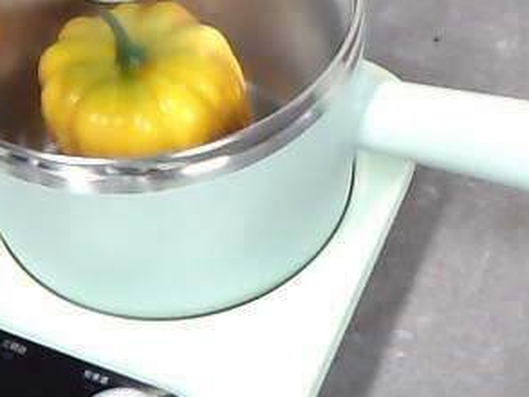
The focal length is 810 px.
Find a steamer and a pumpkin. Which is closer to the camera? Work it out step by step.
Steamer: at (188, 224), depth ≈ 26.7 cm
Pumpkin: at (143, 78), depth ≈ 31.1 cm
Compare the depths: 26.7 < 31.1
Closer to the camera: steamer
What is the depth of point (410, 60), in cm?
47.1
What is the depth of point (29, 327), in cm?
31.6
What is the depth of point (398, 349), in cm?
37.6
